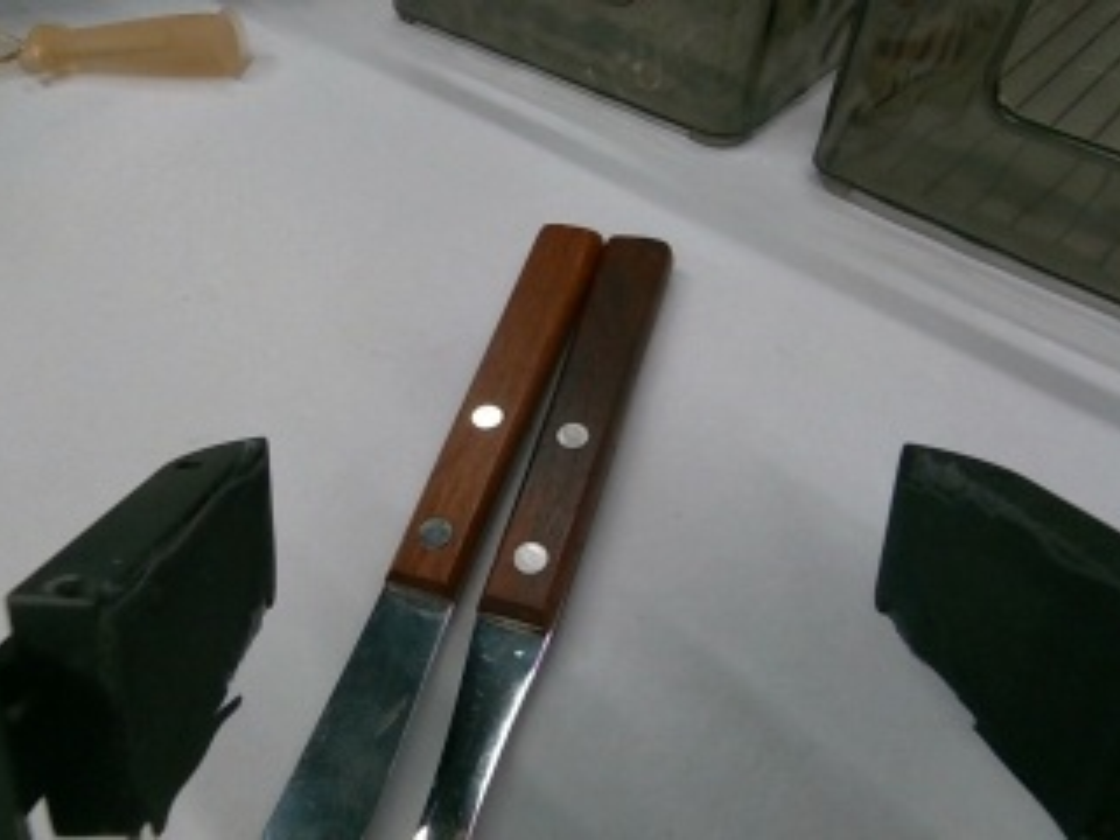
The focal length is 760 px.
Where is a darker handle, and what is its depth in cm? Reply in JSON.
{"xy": [530, 586], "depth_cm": 12.5}
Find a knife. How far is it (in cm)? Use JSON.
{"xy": [334, 792], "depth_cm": 11.1}
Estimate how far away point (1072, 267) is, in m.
0.164
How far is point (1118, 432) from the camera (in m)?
0.146
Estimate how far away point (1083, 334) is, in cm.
16.2
